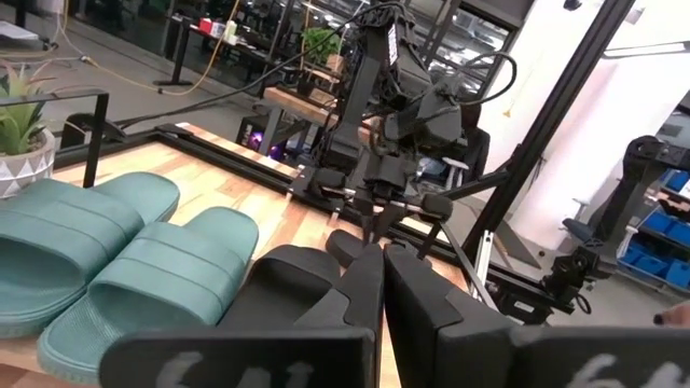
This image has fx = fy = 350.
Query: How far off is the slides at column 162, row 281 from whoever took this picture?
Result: 272 mm
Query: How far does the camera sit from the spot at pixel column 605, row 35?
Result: 614 mm
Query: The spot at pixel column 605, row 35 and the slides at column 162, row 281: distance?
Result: 778 mm
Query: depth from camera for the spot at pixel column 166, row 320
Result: 269 mm
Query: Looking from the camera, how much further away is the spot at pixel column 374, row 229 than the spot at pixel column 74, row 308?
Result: 233 mm
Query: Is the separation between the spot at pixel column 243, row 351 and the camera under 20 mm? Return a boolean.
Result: false
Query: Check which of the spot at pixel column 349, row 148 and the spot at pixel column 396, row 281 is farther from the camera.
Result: the spot at pixel column 349, row 148
